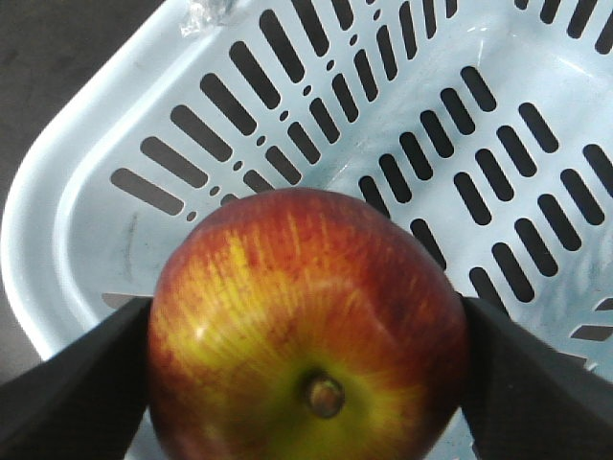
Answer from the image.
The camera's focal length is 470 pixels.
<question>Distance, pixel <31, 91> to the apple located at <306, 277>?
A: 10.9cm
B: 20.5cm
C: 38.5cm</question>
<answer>C: 38.5cm</answer>
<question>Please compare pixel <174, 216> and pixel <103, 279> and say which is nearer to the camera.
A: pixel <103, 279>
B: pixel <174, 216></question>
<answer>A: pixel <103, 279></answer>
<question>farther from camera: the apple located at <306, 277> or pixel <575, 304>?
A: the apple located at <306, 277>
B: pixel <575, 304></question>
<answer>B: pixel <575, 304></answer>
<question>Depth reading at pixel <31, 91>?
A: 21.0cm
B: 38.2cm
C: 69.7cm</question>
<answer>B: 38.2cm</answer>
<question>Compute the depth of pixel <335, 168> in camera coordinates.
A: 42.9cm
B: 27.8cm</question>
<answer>B: 27.8cm</answer>
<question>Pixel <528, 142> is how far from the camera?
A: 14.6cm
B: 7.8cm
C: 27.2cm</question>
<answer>C: 27.2cm</answer>
